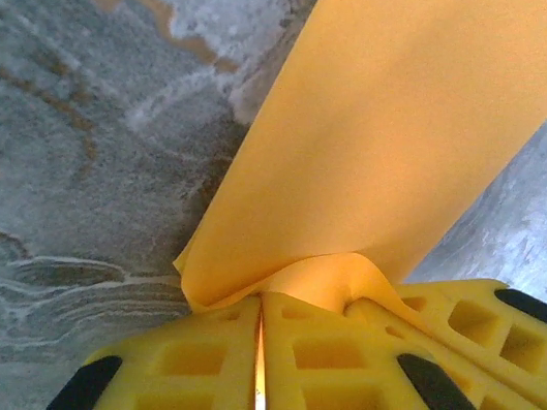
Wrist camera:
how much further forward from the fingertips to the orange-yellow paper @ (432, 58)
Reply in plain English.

Along where the gripper points, the separation between its tips and the orange-yellow paper @ (432, 58) is 0.3 in.

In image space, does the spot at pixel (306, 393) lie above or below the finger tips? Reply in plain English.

In the 2D image, the spot at pixel (306, 393) is below the finger tips.

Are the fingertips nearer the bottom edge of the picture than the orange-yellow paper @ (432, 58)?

Yes.

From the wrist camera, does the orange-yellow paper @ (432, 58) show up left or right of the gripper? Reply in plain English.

Horizontally, the orange-yellow paper @ (432, 58) is offset from the gripper to the right.

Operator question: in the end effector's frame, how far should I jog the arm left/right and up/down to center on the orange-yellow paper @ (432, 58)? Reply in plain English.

To line the gripper up with the orange-yellow paper @ (432, 58) in its own frame, it should move 1.3 in right and 2.2 in up.

